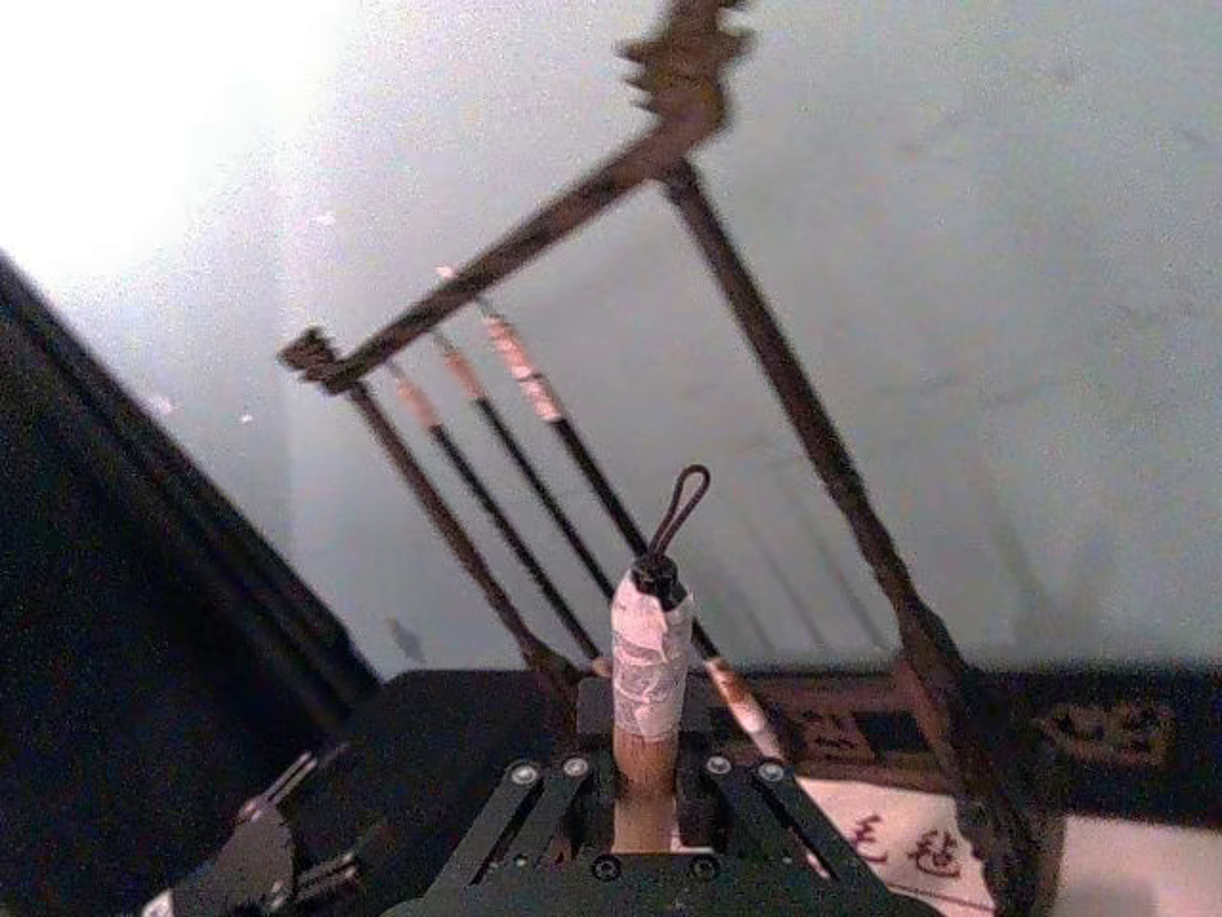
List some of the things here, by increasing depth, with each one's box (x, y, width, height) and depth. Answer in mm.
white calligraphy felt mat: [802, 779, 420, 138], 368 mm
black curtain: [0, 258, 378, 657], 960 mm

